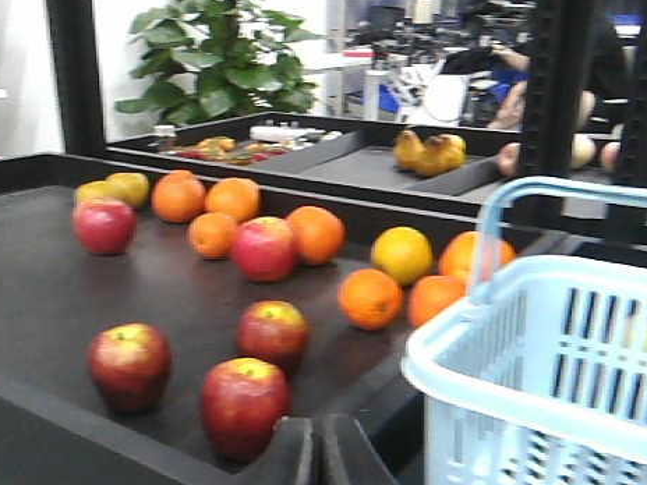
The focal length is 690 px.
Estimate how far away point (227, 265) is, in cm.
106.9
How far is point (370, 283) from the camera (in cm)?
81.5
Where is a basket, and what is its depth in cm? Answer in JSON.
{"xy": [591, 388], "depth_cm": 63.8}
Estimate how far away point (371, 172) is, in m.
1.699
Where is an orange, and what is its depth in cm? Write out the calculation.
Position in the image: (320, 232)
Endpoints: (310, 206), (328, 261)
Size in the image = √((328 - 310)² + (261 - 206)²) = 58 px
Physical size ≈ 9.0 cm
Distance = focal length × physical size / size in the image = 690 × 9.0 / 58 = 107.1 cm
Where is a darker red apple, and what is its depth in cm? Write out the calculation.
Position in the image: (106, 222)
Endpoints: (73, 226), (135, 226)
Size in the image = 135 - 73 = 62 px
Physical size ≈ 9.4 cm
Distance = focal length × physical size / size in the image = 690 × 9.4 / 62 = 104.6 cm
